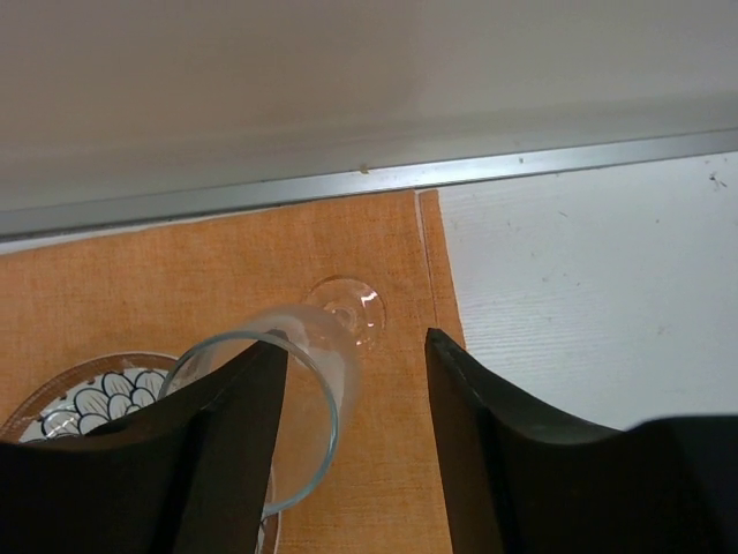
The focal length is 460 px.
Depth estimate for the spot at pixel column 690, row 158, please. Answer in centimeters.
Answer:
38.2 cm
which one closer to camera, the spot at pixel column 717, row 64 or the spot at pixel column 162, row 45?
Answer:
the spot at pixel column 162, row 45
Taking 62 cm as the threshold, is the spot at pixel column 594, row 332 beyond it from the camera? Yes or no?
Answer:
no
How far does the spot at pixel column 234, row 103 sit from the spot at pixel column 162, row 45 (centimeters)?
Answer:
6.1 cm
